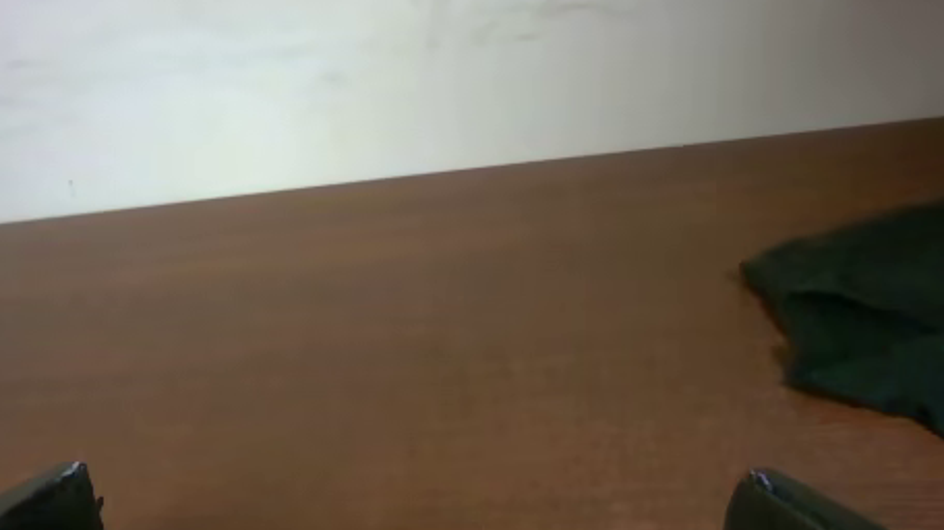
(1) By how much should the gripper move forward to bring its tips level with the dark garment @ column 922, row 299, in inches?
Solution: Something like 10 in.
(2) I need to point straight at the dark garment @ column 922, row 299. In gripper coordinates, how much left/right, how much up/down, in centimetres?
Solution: Shift 28 cm right and 11 cm down.
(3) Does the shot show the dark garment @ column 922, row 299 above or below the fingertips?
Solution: The dark garment @ column 922, row 299 appears above the fingertips in the shot.
